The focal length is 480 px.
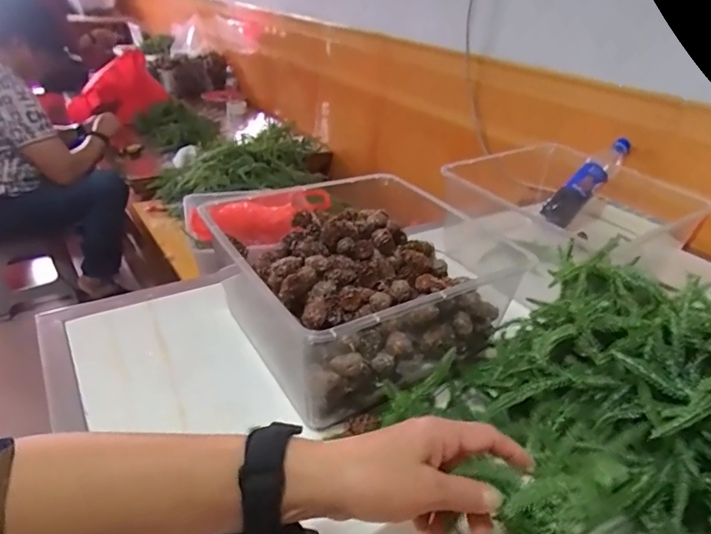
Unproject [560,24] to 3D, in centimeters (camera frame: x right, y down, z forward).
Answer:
(67.5, -80.0, 158.3)

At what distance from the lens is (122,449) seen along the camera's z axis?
284mm

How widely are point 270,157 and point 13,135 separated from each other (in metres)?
0.766

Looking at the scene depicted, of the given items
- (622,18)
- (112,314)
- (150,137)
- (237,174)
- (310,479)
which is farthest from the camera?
(150,137)

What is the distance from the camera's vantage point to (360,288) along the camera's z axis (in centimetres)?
54.2

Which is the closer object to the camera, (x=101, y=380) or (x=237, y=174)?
(x=101, y=380)

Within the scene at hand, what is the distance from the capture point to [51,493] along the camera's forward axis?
0.263 meters

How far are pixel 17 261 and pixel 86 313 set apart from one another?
1.589 metres

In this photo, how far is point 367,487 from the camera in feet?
0.920

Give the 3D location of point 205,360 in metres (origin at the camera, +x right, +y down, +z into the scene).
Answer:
(-0.210, 0.130, 0.671)

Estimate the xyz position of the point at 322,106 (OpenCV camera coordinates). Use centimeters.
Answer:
(-16.7, -81.7, 244.3)

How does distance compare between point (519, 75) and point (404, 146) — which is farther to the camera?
point (404, 146)

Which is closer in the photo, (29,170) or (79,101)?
(29,170)

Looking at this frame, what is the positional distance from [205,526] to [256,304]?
30.2 centimetres

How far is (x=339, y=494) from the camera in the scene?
280 millimetres

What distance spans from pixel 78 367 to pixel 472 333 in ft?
1.636

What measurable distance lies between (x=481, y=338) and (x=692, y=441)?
225mm

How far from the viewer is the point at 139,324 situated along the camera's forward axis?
2.091ft

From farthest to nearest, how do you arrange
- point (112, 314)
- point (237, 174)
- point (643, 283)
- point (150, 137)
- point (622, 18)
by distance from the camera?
1. point (150, 137)
2. point (622, 18)
3. point (237, 174)
4. point (112, 314)
5. point (643, 283)

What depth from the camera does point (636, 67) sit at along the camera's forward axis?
5.659ft

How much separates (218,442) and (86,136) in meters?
1.782

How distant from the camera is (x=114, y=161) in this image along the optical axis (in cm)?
178.1

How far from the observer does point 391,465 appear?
0.285 m
